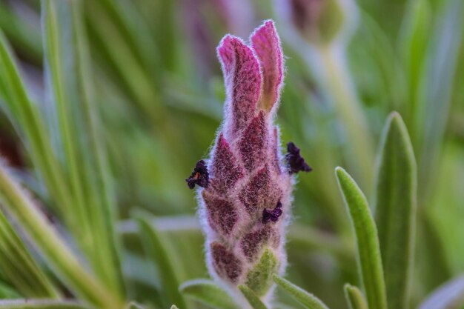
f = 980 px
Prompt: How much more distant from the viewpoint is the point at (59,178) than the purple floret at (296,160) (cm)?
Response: 3.0 cm.

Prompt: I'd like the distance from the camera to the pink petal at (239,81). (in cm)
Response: 10.8 cm.

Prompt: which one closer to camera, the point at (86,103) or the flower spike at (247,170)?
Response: The flower spike at (247,170).

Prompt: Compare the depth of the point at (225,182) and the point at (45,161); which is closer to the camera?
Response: The point at (225,182).

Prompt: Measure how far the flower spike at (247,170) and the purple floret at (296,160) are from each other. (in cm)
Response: 1.1 cm.

